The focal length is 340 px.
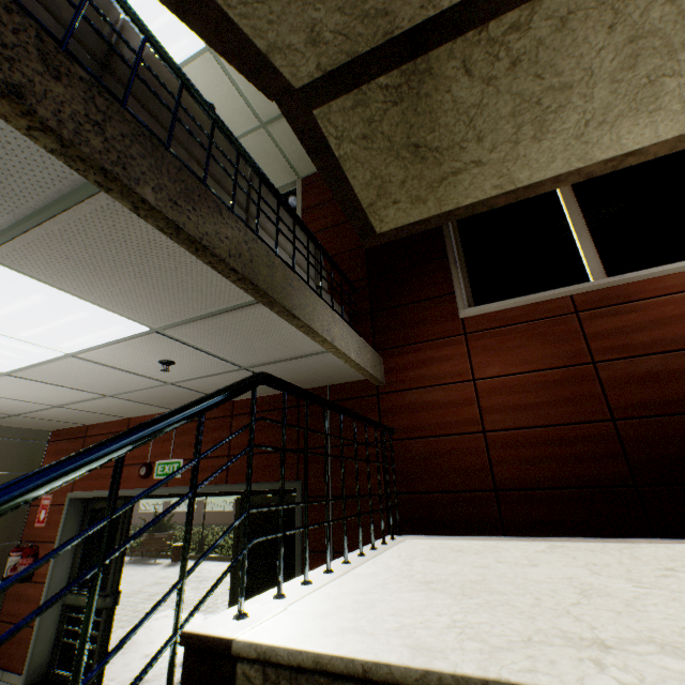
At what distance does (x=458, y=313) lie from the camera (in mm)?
3605

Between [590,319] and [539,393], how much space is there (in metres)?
0.83

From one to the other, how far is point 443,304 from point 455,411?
1.18m

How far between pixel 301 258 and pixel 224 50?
1.57 m

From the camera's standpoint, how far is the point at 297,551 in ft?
11.5

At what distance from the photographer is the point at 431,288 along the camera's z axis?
391 cm

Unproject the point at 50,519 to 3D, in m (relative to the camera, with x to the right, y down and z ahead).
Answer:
(-4.46, 2.71, 5.24)

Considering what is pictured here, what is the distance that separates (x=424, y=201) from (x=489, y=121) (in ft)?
3.18

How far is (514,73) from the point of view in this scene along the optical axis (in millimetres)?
2627

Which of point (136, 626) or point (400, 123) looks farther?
point (400, 123)

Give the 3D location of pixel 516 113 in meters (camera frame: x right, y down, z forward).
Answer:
(1.48, -1.95, 2.92)

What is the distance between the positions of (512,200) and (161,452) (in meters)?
5.49

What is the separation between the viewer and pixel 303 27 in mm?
2074

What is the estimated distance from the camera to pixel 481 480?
307 cm

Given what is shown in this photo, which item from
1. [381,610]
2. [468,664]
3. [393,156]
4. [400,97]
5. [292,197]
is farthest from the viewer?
[292,197]

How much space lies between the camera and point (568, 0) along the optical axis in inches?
88.1

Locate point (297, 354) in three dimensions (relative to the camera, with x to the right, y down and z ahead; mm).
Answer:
(-406, 110, 3057)

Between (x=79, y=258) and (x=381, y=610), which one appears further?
(x=79, y=258)

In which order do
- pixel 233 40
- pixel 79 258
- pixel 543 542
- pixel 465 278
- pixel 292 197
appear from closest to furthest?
pixel 79 258
pixel 233 40
pixel 543 542
pixel 465 278
pixel 292 197

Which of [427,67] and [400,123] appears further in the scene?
[400,123]

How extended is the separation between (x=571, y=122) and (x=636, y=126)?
63 centimetres

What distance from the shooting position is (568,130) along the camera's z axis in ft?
10.1

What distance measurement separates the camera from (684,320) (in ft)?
9.36
